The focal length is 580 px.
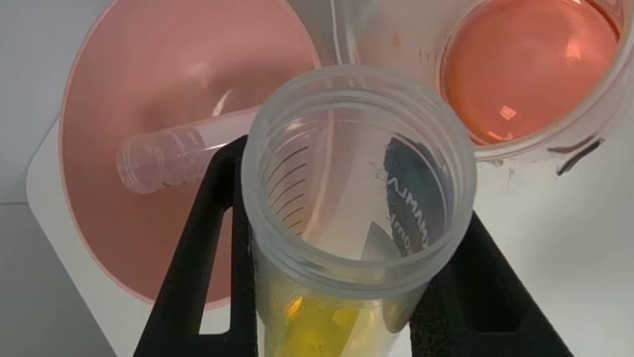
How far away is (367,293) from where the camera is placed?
3.42 inches

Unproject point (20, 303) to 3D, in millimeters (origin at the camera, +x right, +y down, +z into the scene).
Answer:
(-268, 112, 501)

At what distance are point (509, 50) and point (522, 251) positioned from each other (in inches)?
3.41

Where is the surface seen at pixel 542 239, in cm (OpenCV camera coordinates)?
(9.6, 2.6, 25.2)

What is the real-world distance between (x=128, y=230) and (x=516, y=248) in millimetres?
183

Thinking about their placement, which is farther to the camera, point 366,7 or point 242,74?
point 242,74

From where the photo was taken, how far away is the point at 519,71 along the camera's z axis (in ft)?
0.822

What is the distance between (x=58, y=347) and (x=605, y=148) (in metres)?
0.573

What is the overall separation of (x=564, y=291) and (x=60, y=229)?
12.46 inches

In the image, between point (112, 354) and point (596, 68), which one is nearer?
point (596, 68)

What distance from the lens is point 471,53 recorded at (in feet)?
0.851

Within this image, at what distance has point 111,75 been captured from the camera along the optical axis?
28.5 cm

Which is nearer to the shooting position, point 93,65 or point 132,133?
point 93,65

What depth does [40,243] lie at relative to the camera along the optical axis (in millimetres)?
462

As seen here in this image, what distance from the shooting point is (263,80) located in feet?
0.981

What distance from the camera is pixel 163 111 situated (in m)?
0.309

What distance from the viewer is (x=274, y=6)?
232mm

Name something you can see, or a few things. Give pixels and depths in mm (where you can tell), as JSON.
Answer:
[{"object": "pink bowl", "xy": [157, 91], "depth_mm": 303}, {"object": "clear glass beaker", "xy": [528, 74]}, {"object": "emptied tube", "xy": [184, 152], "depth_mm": 280}]
